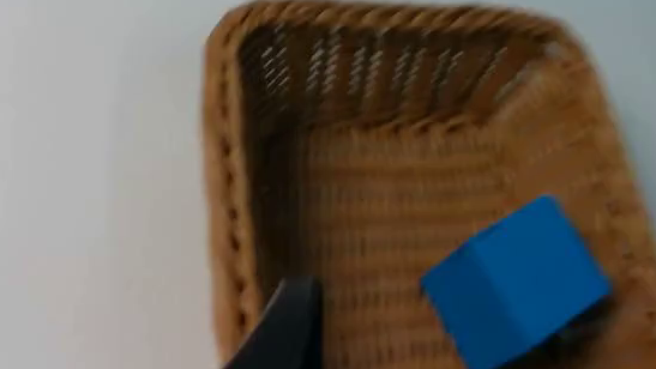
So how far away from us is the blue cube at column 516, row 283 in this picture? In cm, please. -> In this image, the depth of the blue cube at column 516, row 283 is roughly 30.7 centimetres.
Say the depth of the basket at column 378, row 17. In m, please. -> The basket at column 378, row 17 is at a depth of 0.344 metres.
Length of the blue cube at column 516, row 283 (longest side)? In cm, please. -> Judging from the image, the blue cube at column 516, row 283 is about 7.4 centimetres long.
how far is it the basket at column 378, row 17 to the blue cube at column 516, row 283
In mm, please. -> The vector from the basket at column 378, row 17 to the blue cube at column 516, row 283 has a length of 134 millimetres.
